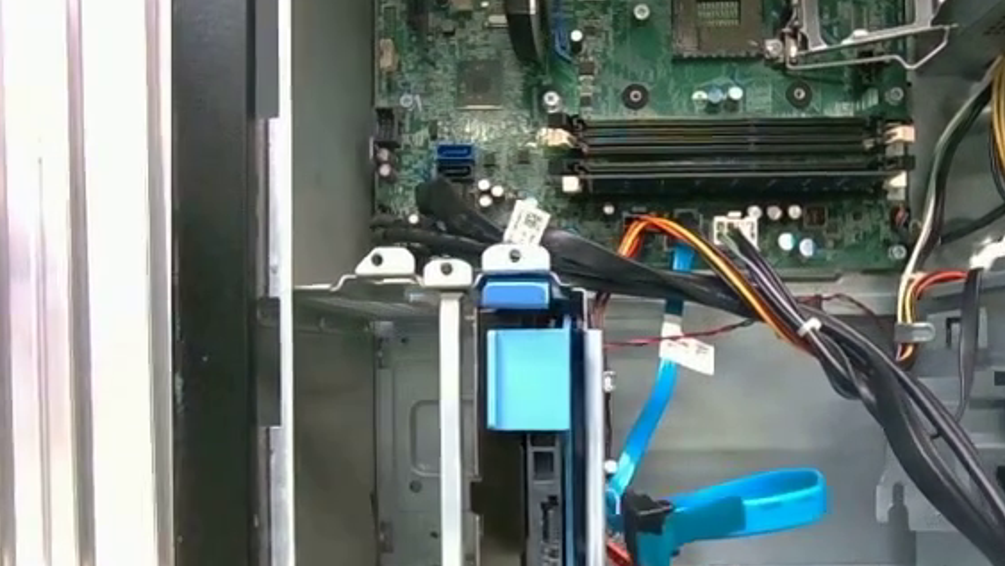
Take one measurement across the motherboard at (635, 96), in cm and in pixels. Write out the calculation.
Actual span ≈ 24.3 cm
Opposite edges: (375, 96), (907, 96)
Apparent span = 907 − 375 = 532 px
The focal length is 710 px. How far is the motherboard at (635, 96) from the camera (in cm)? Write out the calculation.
Distance from the camera = focal length × actual span ÷ apparent span = 710 × 24.3 ÷ 532 = 32.4 cm
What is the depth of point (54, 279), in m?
0.349
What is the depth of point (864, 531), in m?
0.338
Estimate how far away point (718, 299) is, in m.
0.274
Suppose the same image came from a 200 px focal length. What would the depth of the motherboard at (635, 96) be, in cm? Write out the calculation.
Distance from the camera = focal length × actual span ÷ apparent span = 200 × 24.3 ÷ 532 = 9.1 cm
